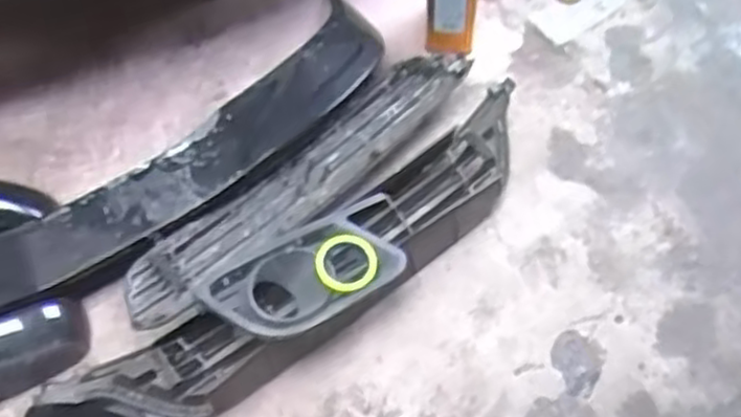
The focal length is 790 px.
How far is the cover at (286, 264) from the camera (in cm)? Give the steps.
Edge pixels: (197, 296), (390, 199)
Actual size ≈ 35.3 cm
Size in the image = √((390 - 197)² + (296 - 199)²) = 216 px
Depth = focal length · actual size / size in the image = 790 · 35.3 / 216 = 129.1 cm
